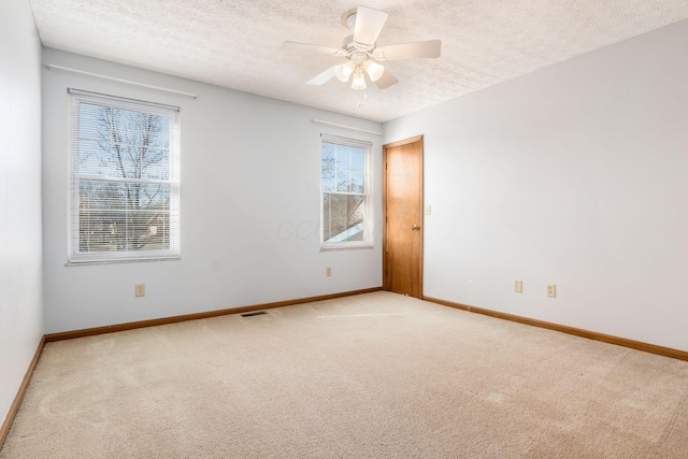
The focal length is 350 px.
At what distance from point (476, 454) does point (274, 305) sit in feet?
9.79

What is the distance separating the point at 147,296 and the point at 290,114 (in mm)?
2546

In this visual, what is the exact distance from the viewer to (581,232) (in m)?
3.10

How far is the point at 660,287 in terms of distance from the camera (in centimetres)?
266

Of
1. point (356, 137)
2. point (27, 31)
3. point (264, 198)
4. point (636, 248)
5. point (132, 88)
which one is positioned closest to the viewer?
point (27, 31)

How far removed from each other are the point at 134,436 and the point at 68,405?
1.94 feet

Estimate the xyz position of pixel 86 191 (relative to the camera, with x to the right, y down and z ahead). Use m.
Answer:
(-2.27, -0.33, 3.12)

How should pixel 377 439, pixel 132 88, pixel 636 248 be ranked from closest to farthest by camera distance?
pixel 377 439 < pixel 636 248 < pixel 132 88

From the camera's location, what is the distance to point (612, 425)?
1.73m

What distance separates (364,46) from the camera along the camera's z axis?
96.8 inches

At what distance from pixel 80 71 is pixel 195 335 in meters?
2.48

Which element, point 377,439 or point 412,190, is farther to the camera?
point 412,190

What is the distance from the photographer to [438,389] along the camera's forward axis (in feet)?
6.87

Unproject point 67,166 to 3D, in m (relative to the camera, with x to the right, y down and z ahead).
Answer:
(-2.35, -0.54, 3.00)

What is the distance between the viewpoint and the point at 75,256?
309 centimetres

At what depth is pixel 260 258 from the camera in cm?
407

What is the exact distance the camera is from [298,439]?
1.62 meters

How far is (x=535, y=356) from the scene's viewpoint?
104 inches

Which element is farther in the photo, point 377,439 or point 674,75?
point 674,75

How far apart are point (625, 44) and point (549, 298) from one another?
7.20ft

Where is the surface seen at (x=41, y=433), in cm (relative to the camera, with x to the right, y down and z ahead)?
(-141, 95, 165)

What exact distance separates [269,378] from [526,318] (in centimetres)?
258
